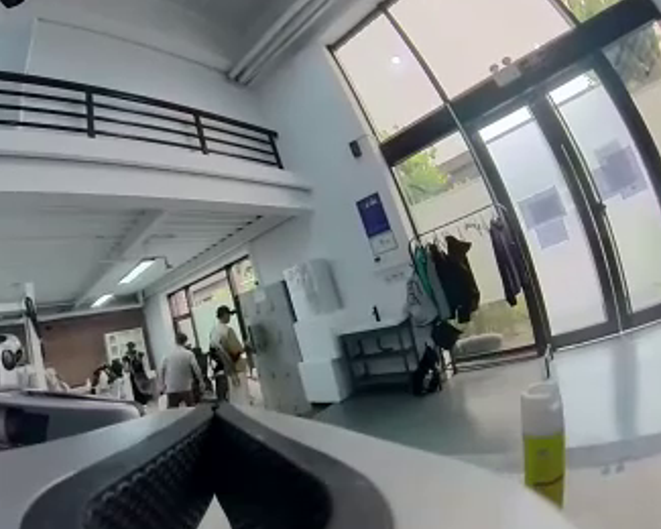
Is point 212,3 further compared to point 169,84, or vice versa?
point 212,3

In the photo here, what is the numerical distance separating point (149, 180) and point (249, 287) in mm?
2956

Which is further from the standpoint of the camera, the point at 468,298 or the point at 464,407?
the point at 468,298

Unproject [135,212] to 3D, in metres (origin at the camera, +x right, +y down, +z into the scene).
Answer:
(-2.001, -0.558, 2.723)

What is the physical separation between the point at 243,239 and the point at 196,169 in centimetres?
209.1

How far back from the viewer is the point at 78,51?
2053 millimetres

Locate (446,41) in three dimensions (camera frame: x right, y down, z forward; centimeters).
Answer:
(146.5, -241.3, 312.7)

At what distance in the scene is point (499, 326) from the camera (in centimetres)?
319.7

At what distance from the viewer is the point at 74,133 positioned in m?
1.82

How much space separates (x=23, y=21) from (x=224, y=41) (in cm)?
282.3

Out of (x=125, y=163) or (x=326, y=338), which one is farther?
(x=326, y=338)

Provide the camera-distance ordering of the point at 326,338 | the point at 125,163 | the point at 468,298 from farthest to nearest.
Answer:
the point at 326,338 → the point at 468,298 → the point at 125,163

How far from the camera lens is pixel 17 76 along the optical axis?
1393 millimetres

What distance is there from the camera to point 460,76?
3.12 m

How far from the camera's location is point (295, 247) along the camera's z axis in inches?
161.05

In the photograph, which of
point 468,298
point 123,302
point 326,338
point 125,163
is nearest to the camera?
point 125,163

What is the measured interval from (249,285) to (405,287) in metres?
2.57

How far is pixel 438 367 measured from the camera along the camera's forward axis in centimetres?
307.6

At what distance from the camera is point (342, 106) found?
3.58m

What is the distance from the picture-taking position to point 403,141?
3.50m

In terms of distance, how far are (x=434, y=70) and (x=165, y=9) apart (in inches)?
140.30

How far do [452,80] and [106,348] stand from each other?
6378 millimetres

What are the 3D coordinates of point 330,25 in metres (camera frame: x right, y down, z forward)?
(0.208, -3.036, 3.462)
